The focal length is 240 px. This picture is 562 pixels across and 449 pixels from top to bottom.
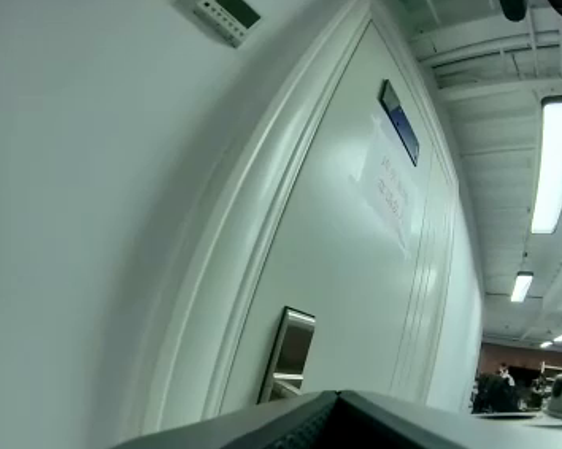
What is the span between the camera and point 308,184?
0.406 metres

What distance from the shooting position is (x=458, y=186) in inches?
43.37

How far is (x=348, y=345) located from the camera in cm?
44.5

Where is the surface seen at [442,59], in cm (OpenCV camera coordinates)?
(65.0, -75.1, 81.5)

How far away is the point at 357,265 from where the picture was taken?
48.2 centimetres

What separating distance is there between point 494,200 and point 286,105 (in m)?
2.012

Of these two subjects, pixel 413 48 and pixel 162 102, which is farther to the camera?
pixel 413 48

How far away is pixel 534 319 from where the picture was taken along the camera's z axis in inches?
96.15

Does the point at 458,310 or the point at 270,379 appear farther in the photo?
the point at 458,310

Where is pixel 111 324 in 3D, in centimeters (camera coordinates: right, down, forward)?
(-17.1, 9.1, 20.7)

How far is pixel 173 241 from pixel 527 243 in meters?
2.740

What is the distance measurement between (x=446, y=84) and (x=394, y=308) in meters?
1.274

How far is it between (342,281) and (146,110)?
407 mm

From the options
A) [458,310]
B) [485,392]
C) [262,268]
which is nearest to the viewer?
[262,268]

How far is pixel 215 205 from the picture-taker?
0.880 feet

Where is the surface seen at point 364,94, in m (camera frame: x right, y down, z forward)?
(0.194, -0.331, 0.550)

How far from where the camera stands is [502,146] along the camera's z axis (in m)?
1.128

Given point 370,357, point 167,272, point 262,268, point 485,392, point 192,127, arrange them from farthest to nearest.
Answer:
point 485,392, point 370,357, point 262,268, point 192,127, point 167,272

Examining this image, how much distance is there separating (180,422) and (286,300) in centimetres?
21.9

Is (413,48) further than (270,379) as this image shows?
Yes

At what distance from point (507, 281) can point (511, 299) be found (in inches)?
11.30

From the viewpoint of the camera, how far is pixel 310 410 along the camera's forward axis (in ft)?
0.226

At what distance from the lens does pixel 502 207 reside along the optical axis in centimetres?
146.4
